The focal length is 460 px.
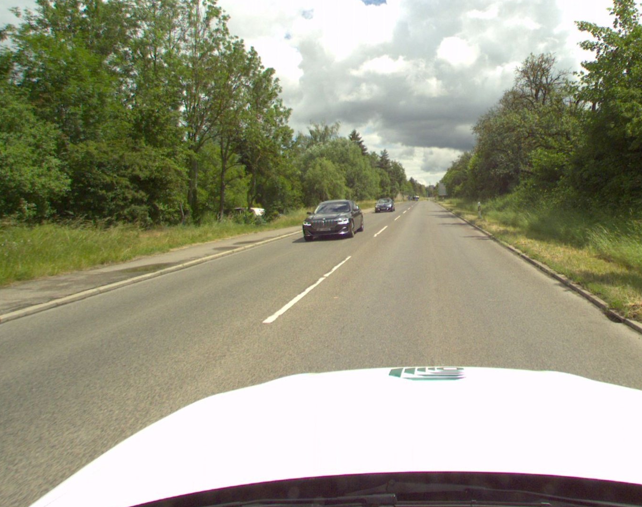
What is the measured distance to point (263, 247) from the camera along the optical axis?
17.0 meters

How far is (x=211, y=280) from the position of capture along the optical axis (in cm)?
1029

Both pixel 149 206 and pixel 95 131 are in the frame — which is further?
pixel 149 206

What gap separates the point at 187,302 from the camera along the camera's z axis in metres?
8.00

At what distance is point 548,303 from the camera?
6.07m

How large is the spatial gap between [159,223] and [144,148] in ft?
12.1

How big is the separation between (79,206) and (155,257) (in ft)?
24.9

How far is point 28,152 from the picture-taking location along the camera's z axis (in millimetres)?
15689

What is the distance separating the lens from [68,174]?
19.7 metres

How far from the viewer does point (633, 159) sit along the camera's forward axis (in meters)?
13.5

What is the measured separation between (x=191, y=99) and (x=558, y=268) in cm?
2554

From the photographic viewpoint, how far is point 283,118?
121 ft

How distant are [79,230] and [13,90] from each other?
6180 millimetres

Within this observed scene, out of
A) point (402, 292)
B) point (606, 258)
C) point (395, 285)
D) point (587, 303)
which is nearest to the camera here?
point (587, 303)

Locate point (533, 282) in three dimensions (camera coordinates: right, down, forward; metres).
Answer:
(3.67, 0.53, 7.45)

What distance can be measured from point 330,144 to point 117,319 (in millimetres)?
67997

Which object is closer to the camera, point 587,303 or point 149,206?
point 587,303

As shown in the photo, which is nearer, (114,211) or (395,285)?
(395,285)

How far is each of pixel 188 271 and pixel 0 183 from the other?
7067 millimetres

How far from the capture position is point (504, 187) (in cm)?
4586

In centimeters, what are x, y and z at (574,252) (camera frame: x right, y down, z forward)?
(646, 4, 1073)

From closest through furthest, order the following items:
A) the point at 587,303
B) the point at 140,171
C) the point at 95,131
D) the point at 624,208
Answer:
the point at 587,303 < the point at 624,208 < the point at 95,131 < the point at 140,171

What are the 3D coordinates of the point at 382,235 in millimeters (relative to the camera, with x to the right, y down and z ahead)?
(2531, -703, 18143)
